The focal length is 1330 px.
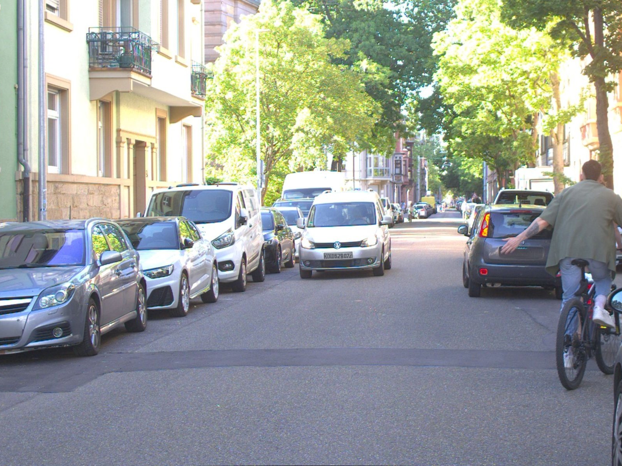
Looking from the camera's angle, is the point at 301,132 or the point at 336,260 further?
the point at 301,132

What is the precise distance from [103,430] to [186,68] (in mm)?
26616

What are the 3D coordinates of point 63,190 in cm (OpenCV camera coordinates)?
(-513, -89, 2762)

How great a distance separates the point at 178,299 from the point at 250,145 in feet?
156

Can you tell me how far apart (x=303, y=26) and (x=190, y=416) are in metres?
53.1

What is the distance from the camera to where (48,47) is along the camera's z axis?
26.6 m

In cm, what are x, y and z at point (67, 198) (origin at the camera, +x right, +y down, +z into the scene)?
(-508, -72, 2776)

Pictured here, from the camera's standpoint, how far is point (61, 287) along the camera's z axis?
13201 mm

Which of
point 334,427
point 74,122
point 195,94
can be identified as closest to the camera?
point 334,427

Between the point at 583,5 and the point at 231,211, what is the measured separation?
1195 cm

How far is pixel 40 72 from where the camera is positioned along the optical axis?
85.2 ft

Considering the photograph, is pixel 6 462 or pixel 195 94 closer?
pixel 6 462

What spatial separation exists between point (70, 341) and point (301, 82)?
4819 centimetres

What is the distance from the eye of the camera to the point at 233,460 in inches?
310

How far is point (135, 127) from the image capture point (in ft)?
109

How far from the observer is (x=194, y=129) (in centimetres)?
4109

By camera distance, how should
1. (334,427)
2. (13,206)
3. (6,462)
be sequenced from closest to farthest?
(6,462)
(334,427)
(13,206)

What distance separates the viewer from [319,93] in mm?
60581

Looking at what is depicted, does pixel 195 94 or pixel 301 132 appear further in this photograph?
pixel 301 132

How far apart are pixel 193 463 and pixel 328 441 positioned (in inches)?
37.2

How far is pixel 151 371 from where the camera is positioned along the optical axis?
12375mm

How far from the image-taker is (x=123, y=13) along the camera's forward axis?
32.5 m

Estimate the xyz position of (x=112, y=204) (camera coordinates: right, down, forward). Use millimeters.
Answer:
(-4674, -673, 31354)
